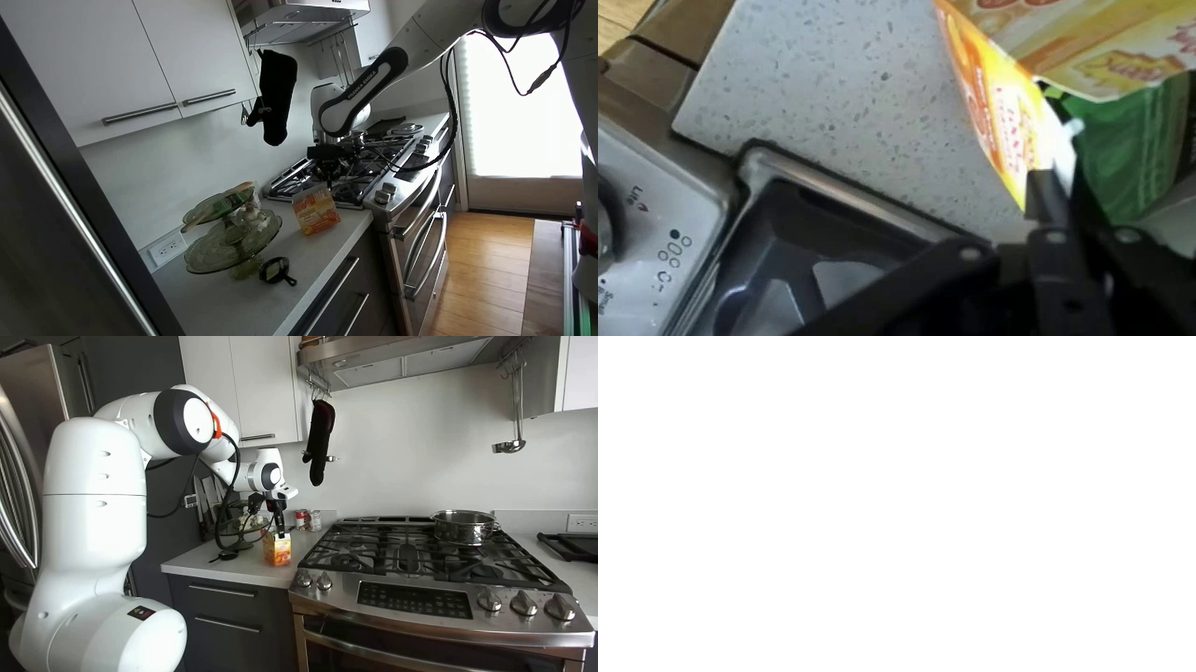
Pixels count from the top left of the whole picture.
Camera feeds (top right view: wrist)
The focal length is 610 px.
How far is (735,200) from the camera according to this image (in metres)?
0.268

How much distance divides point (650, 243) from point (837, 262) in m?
0.079

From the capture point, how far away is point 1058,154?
0.521 feet

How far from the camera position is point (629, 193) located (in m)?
0.263

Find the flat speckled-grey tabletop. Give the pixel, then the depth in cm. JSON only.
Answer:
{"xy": [861, 3], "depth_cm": 26.6}

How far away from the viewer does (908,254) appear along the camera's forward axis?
0.937ft

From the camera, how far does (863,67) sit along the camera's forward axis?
0.910ft

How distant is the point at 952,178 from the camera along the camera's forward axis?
0.307 metres

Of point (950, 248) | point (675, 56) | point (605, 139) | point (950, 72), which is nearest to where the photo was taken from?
point (950, 248)

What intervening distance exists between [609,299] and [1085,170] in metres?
0.220

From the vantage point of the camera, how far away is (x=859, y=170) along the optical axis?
0.978 feet

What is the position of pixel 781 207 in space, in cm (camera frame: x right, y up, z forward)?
(-4.9, -1.7, 26.7)

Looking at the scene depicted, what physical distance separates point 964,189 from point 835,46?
0.320 feet

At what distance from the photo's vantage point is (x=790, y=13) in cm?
26.3

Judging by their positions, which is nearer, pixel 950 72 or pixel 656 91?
pixel 950 72

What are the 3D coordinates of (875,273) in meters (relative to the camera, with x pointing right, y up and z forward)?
(-0.010, -0.050, 0.292)

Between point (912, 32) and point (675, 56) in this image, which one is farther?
point (675, 56)

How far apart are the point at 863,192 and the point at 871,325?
0.645ft
